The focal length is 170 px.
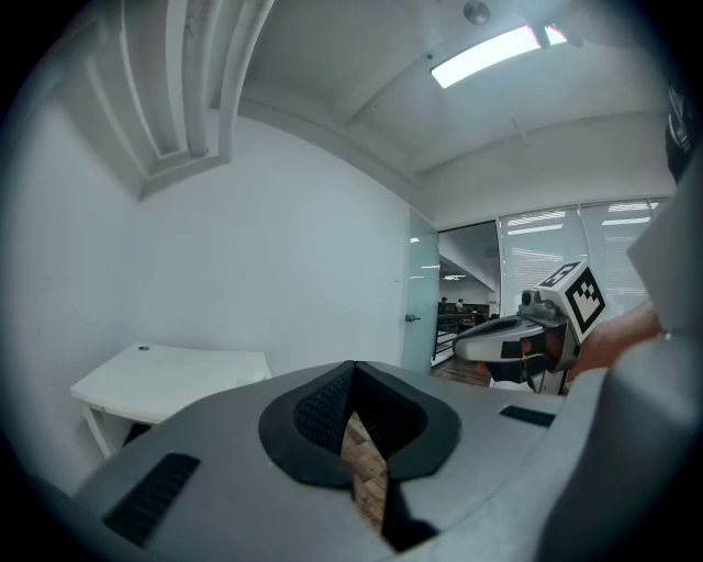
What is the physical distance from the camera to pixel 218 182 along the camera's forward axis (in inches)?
33.45

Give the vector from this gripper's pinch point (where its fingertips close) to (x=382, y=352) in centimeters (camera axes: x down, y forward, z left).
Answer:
(74.0, 159.7, -32.0)

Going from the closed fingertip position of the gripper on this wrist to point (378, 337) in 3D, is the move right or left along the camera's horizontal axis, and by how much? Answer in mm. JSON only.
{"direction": "right", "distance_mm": 261}

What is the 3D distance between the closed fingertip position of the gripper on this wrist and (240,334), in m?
1.152

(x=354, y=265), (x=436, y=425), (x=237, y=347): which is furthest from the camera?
(x=354, y=265)

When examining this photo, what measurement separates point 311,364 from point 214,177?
157.0 cm

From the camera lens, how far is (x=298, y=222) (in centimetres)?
121.2

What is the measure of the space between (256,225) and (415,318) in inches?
70.47

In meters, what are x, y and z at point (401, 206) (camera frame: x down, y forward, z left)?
(-0.968, 2.025, -0.640)

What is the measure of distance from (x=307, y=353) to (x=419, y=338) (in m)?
1.442

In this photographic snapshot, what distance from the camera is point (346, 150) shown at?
65.81 inches

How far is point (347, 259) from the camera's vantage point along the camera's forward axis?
1477mm

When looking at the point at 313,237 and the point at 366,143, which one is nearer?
the point at 313,237

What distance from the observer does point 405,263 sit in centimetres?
200.1

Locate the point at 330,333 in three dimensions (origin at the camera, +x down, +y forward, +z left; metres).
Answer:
(0.442, 1.339, 0.189)

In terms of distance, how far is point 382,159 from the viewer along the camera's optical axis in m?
2.037

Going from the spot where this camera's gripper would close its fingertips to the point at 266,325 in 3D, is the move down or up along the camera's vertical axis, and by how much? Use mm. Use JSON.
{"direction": "down", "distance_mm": 258}

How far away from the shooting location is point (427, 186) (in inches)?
99.38

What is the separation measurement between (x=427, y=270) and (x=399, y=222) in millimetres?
783

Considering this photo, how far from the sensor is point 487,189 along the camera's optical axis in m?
1.793

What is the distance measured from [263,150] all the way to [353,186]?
2.928ft

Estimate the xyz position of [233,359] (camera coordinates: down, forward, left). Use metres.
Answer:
(0.441, 0.754, 0.663)

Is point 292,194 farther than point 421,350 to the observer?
No

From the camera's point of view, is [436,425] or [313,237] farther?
[313,237]

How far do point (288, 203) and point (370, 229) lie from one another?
0.850m

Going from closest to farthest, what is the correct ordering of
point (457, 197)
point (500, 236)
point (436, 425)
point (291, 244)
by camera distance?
point (436, 425) < point (291, 244) < point (500, 236) < point (457, 197)

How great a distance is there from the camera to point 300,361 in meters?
1.171
